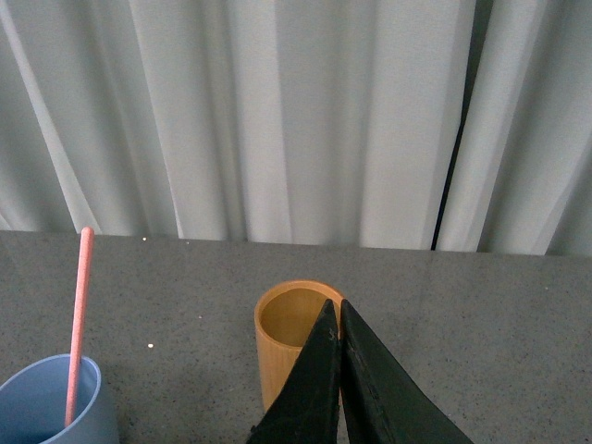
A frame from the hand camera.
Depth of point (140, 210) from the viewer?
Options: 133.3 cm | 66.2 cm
66.2 cm
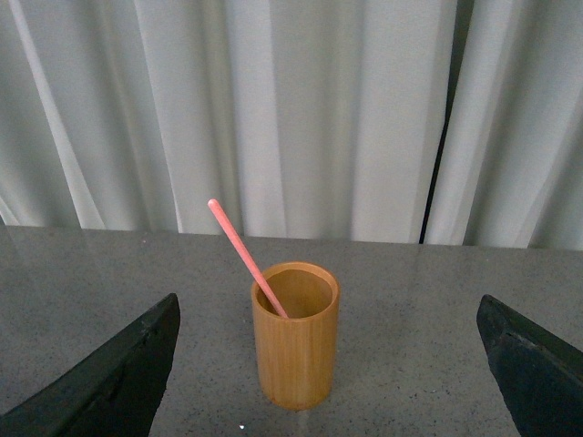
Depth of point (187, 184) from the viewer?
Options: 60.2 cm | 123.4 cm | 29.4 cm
60.2 cm
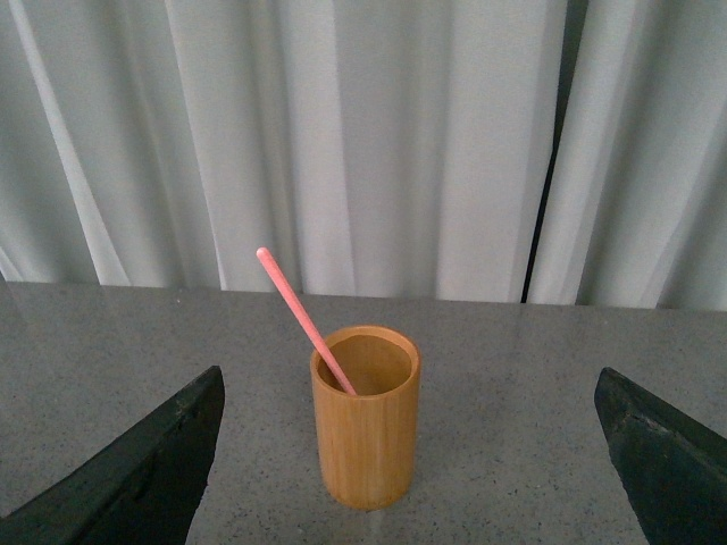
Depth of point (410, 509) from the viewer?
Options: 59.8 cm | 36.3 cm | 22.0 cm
36.3 cm
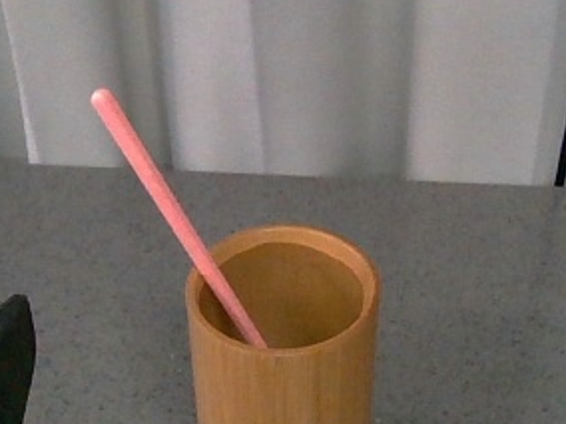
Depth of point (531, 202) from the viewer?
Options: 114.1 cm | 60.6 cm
60.6 cm
